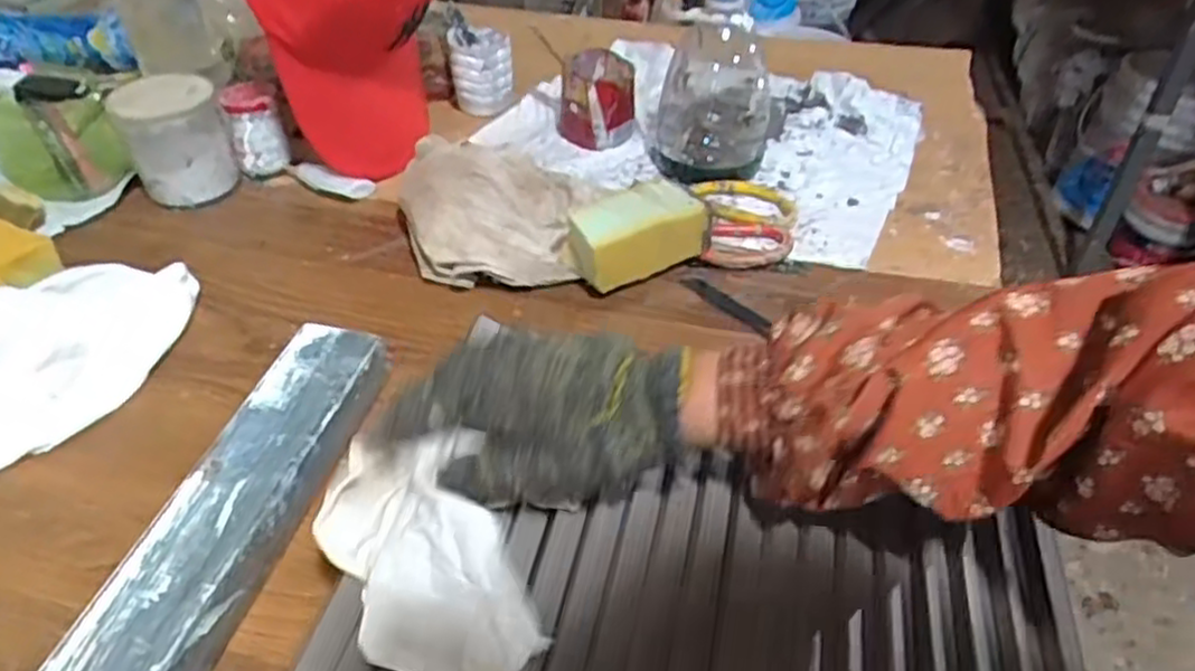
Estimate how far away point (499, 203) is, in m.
0.61
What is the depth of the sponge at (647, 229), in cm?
61.3
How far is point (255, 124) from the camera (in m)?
0.71
